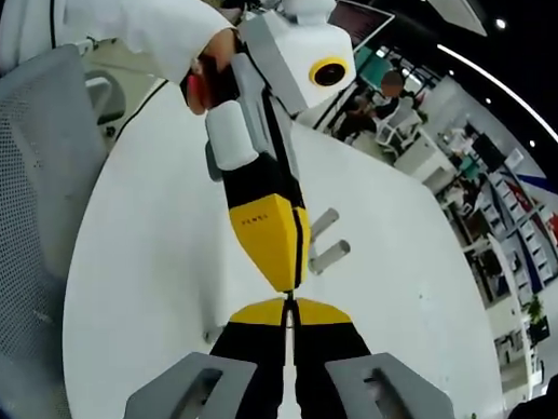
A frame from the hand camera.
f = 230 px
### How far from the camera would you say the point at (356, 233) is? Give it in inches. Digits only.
16.2

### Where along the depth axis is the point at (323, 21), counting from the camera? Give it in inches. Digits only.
4.2

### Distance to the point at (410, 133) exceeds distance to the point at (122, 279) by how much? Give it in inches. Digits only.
109.6

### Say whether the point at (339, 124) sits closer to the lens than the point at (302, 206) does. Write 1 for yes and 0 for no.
0

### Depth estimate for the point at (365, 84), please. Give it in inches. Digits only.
62.7

